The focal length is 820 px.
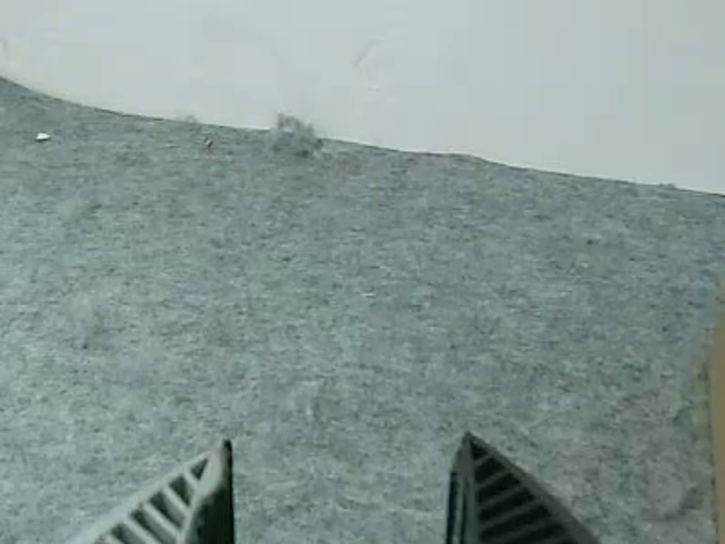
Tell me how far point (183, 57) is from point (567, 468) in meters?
0.413

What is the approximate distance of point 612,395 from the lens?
35.9cm

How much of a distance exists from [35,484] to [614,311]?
277 millimetres

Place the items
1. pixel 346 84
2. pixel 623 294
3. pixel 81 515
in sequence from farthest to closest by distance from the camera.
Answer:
1. pixel 346 84
2. pixel 623 294
3. pixel 81 515

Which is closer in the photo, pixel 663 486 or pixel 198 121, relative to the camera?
pixel 663 486

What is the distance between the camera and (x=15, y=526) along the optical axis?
0.283m

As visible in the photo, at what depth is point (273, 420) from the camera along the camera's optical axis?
33.1 centimetres

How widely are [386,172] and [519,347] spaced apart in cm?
18.1

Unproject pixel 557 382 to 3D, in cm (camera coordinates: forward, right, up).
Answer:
(36.4, 8.5, -4.9)

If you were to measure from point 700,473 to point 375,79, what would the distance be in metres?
0.338

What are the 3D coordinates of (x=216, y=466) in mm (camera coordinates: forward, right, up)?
(114, -21, -28)

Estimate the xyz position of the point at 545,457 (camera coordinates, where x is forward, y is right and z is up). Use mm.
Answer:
(327, 72, -74)

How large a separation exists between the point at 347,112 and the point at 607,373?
0.289 metres

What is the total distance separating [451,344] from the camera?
1.243 ft

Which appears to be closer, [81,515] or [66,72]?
[81,515]

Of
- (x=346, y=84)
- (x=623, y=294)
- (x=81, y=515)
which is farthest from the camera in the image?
(x=346, y=84)

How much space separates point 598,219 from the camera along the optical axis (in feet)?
1.601

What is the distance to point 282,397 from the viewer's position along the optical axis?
13.54 inches

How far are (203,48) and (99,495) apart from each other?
0.377m

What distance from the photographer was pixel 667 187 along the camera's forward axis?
1.720 feet

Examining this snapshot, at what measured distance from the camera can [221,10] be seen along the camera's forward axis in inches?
22.46

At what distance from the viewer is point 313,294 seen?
1.336 feet

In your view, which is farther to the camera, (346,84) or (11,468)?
(346,84)
